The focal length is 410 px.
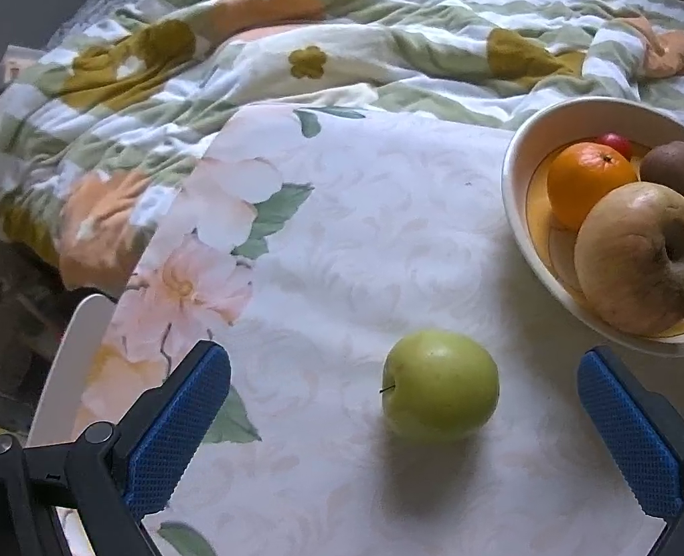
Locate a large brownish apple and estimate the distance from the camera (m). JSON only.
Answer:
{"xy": [643, 260], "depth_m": 0.136}

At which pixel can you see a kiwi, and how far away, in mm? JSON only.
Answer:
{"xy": [676, 173], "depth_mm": 191}

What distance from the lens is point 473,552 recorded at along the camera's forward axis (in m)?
0.164

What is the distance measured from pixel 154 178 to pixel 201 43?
353mm

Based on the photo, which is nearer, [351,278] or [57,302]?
[351,278]

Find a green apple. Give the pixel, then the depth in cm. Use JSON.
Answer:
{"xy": [440, 386], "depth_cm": 16.2}

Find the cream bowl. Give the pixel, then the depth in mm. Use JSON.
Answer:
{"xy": [519, 153], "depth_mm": 228}

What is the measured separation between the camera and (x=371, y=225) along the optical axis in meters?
0.260

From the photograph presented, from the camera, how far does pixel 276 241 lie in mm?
266

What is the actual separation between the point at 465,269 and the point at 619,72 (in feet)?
1.748

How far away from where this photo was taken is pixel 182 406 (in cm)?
9.0

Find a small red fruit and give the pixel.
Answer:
[616,145]

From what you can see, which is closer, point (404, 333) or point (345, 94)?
point (404, 333)

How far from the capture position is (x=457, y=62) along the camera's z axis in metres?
0.580

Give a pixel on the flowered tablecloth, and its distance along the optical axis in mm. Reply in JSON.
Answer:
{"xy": [355, 220], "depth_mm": 264}

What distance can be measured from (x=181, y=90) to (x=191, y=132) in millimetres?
158

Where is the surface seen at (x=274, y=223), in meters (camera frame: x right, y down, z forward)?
(-0.046, -0.036, 0.274)

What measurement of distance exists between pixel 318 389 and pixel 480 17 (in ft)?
2.221

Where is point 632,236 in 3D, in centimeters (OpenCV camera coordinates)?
(11.9, -1.4, 13.9)

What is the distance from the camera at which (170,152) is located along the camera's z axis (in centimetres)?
61.6

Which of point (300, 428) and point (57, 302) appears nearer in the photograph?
point (300, 428)

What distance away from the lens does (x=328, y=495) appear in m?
0.191

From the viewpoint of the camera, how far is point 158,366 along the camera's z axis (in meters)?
0.238
